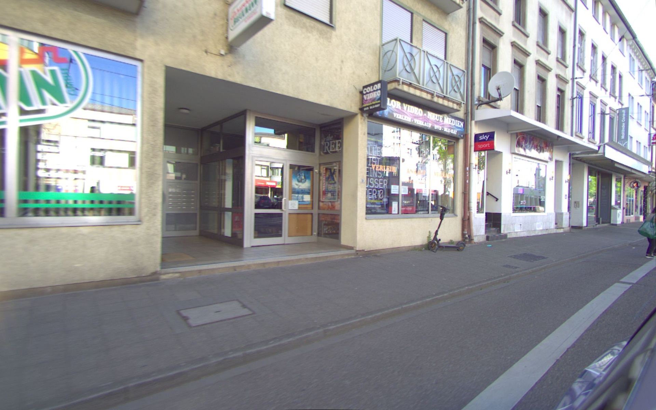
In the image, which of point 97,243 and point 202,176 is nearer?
point 97,243

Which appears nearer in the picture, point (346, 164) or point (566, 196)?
point (346, 164)

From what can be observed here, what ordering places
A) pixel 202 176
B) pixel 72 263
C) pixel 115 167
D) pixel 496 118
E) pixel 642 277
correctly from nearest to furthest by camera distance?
pixel 72 263 → pixel 115 167 → pixel 642 277 → pixel 202 176 → pixel 496 118

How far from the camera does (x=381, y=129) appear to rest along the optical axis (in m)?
9.39

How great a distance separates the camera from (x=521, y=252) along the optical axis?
9.87 metres

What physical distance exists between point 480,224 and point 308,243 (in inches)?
247

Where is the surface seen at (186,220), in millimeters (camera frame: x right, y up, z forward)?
(-3913, -520, 9668)

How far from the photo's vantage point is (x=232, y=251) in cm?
692

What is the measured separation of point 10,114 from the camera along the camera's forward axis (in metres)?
4.15

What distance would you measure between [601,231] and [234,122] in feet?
62.2

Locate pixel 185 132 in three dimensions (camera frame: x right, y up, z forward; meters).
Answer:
(-3.93, 1.87, 9.62)

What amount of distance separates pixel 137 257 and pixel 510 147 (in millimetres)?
12754

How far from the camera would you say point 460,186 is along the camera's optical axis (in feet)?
34.6

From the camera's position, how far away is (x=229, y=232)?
33.4ft

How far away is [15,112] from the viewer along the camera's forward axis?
417 centimetres

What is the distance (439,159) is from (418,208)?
2136 millimetres

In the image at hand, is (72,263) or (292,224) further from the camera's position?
(292,224)

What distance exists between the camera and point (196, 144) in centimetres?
981

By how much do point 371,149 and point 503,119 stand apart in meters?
6.58

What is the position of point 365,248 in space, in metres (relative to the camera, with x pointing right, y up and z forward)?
(0.98, -1.06, 7.93)

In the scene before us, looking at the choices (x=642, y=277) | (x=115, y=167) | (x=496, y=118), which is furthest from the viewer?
(x=496, y=118)

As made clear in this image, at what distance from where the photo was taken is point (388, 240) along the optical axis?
27.8 feet

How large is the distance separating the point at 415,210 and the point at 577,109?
14.0 m
